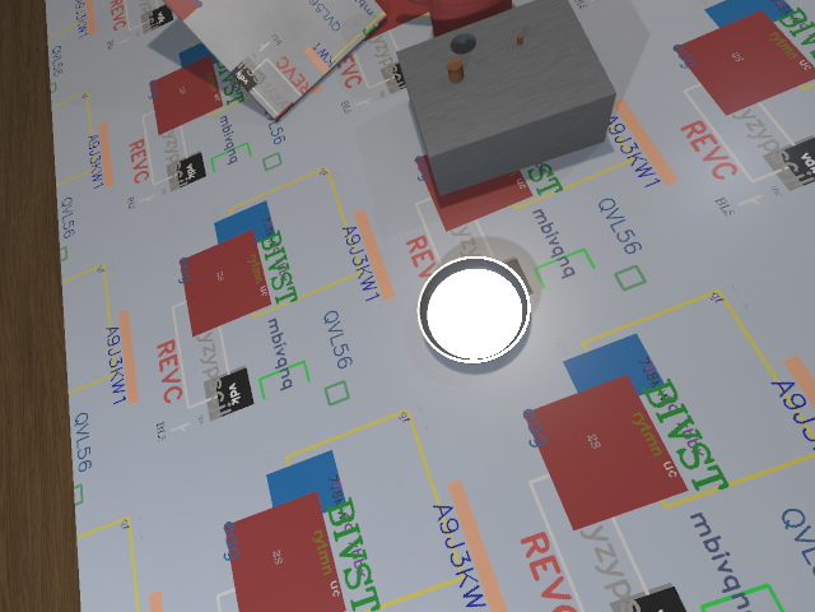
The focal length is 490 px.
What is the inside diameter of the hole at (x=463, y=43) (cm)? 2.0 centimeters
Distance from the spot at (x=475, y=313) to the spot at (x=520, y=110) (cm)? 14.2 centimeters
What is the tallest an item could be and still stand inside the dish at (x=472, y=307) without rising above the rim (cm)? 1.1 centimeters
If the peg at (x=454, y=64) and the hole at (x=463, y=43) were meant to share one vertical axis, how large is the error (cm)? 3.0 centimeters
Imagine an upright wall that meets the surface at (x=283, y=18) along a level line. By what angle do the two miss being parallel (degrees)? 55 degrees
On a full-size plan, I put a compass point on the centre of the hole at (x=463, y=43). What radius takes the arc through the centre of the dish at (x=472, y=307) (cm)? 19.5 centimeters
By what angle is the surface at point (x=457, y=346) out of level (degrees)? 0 degrees
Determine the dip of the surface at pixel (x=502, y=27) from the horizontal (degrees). 0 degrees
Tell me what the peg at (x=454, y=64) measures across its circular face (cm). 1.1 centimeters
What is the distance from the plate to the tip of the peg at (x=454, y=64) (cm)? 1.1 centimeters
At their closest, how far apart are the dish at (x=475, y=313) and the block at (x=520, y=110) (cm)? 6.3 centimeters
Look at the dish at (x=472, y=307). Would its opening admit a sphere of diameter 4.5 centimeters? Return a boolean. true
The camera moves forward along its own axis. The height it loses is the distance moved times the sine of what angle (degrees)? 67 degrees
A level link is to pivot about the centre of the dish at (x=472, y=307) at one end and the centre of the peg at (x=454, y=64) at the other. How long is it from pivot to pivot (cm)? 16.6 centimeters
